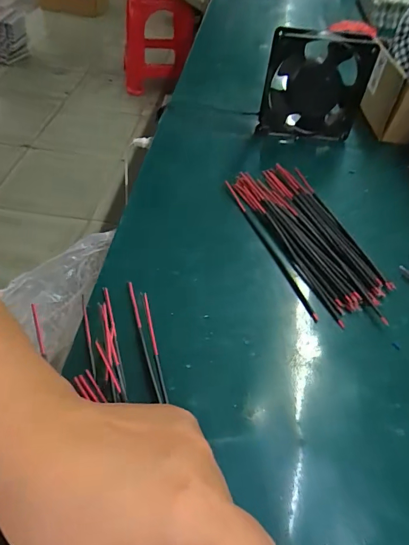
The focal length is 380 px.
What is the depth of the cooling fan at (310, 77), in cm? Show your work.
Edge pixels: (329, 29), (308, 136)
Physical span ≈ 13.5 cm
Span in pixels = √((329 - 308)² + (136 - 29)²) = 109 px
Distance from the camera = focal length · physical span / span in pixels = 380 · 13.5 / 109 = 47.1 cm
